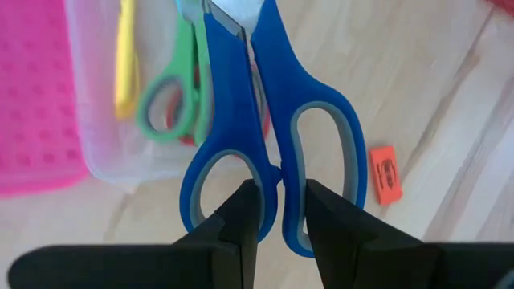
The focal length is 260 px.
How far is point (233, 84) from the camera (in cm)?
8.9
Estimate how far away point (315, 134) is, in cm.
21.7
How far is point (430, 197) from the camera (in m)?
0.228
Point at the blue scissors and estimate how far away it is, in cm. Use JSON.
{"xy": [282, 119], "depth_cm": 9.3}
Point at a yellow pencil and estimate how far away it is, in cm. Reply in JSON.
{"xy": [125, 55], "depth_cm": 18.3}
